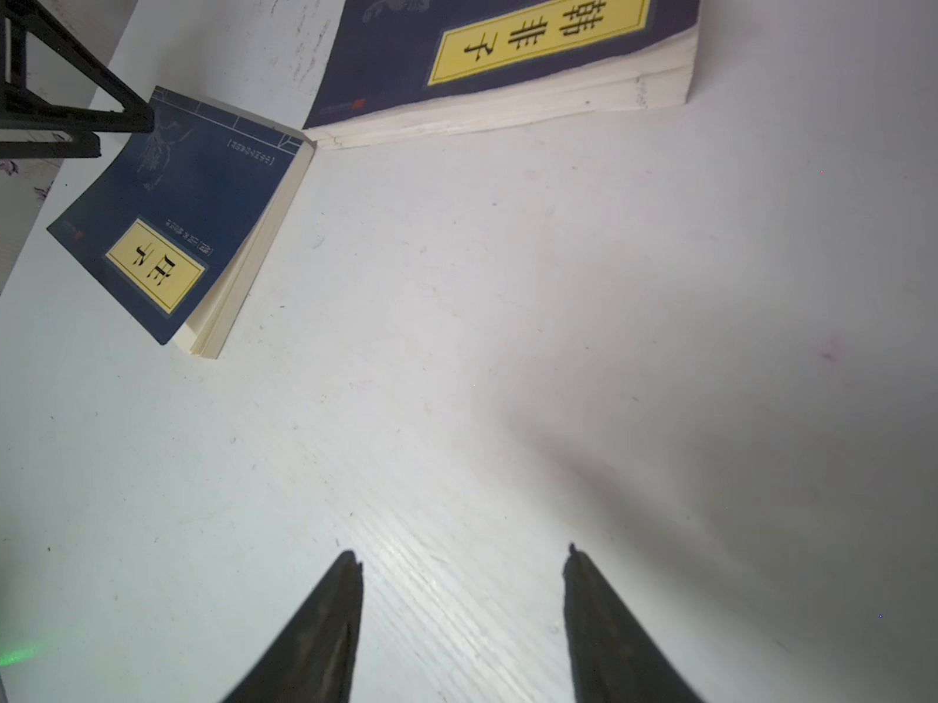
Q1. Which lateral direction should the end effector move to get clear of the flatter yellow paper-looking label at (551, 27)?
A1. left

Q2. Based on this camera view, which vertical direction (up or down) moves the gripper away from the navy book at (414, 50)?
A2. down

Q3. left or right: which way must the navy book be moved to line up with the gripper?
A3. right

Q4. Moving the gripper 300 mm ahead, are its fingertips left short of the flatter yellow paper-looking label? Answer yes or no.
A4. no

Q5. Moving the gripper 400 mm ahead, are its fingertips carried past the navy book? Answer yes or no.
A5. yes

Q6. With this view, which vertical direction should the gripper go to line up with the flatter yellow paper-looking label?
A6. up

